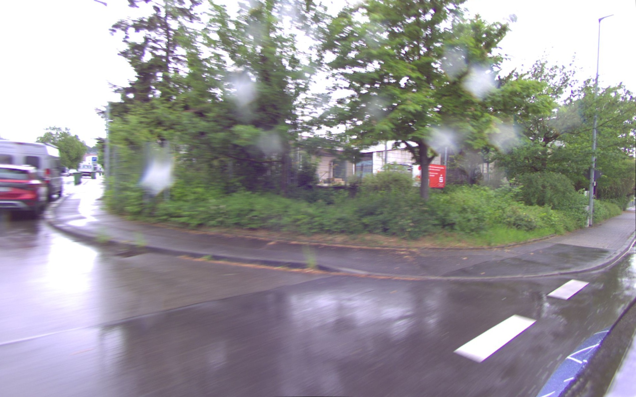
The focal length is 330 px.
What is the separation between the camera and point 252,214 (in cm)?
830

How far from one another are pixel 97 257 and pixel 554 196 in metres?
17.4

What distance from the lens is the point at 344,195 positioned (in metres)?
11.9

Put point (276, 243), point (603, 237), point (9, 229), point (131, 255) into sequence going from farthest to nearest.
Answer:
point (603, 237) → point (9, 229) → point (276, 243) → point (131, 255)

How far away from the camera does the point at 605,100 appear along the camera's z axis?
1372 cm

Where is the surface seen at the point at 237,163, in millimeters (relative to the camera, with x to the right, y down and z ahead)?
(-2604, -1017, 11213)

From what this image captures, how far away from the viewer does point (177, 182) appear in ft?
31.0

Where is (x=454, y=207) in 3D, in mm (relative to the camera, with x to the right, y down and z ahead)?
(4168, 379, 9718)

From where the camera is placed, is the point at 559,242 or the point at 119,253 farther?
the point at 559,242

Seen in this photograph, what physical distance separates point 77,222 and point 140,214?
150 cm

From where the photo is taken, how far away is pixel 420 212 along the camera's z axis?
9275 millimetres

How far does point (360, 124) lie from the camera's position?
8667 millimetres

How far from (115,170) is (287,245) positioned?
23.1ft

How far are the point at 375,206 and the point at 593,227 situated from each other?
12672 mm

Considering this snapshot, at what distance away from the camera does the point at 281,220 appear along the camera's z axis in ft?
26.4

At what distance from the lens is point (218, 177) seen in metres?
10.5

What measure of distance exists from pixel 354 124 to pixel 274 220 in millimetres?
3219

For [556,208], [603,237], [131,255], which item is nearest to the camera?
[131,255]

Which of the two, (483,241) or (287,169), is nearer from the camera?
(483,241)

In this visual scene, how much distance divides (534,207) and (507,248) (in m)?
7.31

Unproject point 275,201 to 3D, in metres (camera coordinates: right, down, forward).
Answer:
(-1.04, 0.19, 8.93)

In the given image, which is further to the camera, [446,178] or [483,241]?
[446,178]

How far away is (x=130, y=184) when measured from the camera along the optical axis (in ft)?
32.6
